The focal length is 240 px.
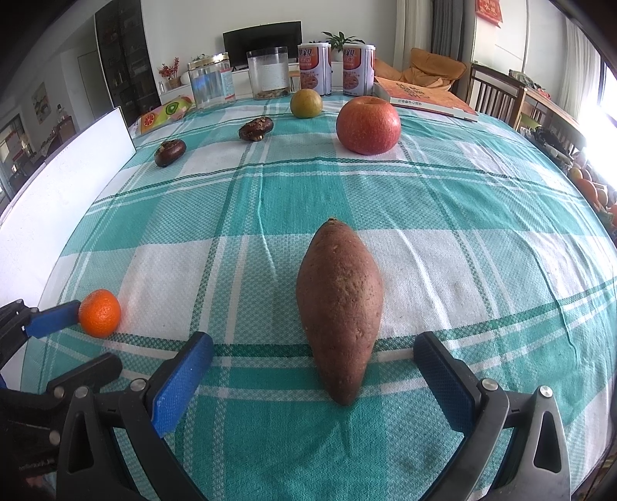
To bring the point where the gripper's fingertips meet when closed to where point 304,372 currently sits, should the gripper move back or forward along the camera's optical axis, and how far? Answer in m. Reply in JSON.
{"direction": "back", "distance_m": 0.026}

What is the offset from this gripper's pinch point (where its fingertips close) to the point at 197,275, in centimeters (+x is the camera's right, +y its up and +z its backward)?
(-7.4, 3.0, -0.9)

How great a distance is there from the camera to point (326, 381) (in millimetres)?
91

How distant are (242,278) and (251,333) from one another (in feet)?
0.116

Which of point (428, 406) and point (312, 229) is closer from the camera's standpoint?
point (428, 406)

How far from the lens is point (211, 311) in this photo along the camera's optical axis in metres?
0.124

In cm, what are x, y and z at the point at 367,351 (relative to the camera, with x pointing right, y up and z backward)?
(2.2, -3.5, -9.0)

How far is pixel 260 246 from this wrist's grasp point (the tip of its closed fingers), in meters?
0.063

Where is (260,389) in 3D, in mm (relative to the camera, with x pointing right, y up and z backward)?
(-24, -58, -98)

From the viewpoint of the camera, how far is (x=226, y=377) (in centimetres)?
10.2

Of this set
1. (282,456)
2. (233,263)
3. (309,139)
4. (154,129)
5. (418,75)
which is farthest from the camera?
(418,75)

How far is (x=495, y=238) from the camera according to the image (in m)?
0.150

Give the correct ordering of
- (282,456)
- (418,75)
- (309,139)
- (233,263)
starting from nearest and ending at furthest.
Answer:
1. (282,456)
2. (233,263)
3. (309,139)
4. (418,75)

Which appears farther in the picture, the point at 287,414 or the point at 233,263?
the point at 233,263

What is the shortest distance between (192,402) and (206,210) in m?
0.145

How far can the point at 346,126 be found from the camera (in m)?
0.199

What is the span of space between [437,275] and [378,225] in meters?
0.054

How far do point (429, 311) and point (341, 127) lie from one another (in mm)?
187

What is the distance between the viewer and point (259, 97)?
0.393 metres

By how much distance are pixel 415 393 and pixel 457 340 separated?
0.039 metres

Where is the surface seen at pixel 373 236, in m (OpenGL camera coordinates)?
(0.041, 0.019, -0.153)

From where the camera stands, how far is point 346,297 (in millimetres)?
91

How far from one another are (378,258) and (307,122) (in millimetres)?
246

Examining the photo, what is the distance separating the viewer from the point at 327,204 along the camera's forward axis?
0.176 m

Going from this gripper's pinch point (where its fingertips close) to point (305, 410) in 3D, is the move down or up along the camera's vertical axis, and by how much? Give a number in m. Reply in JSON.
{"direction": "down", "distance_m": 0.028}

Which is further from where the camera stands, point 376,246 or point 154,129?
point 154,129

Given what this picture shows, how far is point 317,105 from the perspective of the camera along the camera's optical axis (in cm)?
28.2
